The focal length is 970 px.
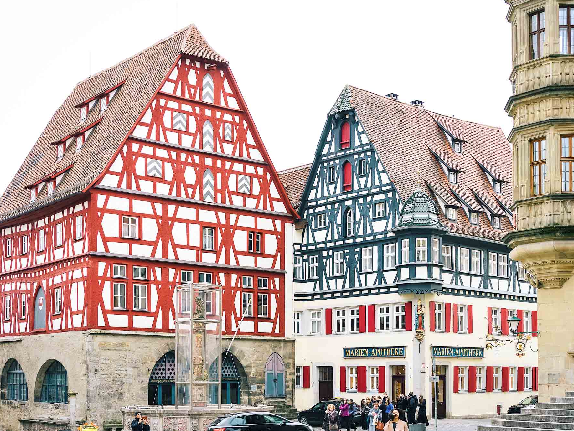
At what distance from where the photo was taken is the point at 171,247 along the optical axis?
4513 cm

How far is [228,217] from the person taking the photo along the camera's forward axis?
47517mm

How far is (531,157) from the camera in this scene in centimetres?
2624

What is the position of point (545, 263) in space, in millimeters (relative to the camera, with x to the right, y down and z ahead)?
(6762, 1261, 25166)

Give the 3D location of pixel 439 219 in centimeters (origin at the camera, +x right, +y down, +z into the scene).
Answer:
(769, 22, 4859)

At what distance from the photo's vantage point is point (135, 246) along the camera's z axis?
43876 millimetres

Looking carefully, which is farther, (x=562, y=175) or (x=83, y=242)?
(x=83, y=242)

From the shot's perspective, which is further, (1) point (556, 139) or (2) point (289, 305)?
(2) point (289, 305)

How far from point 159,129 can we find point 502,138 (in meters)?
24.6

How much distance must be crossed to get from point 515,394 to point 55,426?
23475 millimetres

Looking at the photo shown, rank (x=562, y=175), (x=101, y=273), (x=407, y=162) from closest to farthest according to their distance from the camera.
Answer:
(x=562, y=175), (x=101, y=273), (x=407, y=162)

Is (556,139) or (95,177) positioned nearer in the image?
(556,139)

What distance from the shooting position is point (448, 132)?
5541 centimetres

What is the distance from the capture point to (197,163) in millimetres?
46373

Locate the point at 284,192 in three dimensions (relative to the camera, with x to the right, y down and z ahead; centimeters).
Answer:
(-15, -119, 5015)

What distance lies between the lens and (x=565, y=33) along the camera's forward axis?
26.0 m

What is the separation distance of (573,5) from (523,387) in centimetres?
2980

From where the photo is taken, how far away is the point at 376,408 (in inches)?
1227

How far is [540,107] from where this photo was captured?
85.3ft

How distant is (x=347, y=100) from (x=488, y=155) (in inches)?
431

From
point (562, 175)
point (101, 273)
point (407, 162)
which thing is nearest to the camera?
point (562, 175)

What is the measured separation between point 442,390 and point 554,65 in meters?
25.0

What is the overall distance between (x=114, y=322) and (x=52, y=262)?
5.29 metres
